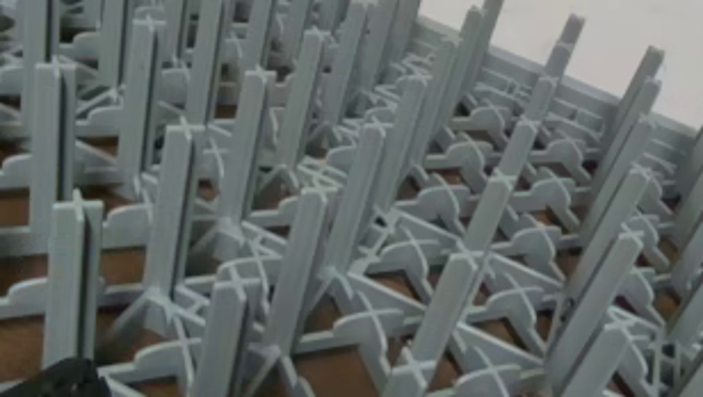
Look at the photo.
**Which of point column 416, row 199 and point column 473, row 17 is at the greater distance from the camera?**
point column 473, row 17

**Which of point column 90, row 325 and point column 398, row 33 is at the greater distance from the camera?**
point column 398, row 33

